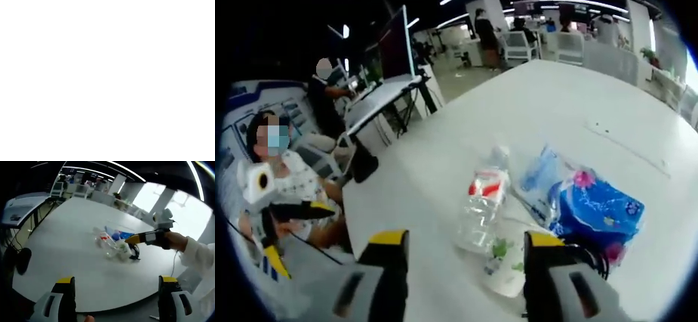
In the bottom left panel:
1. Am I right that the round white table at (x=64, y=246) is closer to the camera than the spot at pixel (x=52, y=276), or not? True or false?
False
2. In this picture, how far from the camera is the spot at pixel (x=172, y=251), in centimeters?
Depth: 91.7 centimeters.
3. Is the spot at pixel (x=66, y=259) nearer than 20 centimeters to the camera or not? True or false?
False
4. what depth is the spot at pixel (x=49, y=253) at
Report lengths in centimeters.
Somewhere near 22.2 centimeters.
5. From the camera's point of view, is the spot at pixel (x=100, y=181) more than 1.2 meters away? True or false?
True
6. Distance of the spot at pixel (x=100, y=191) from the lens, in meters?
It's 1.212 meters away.
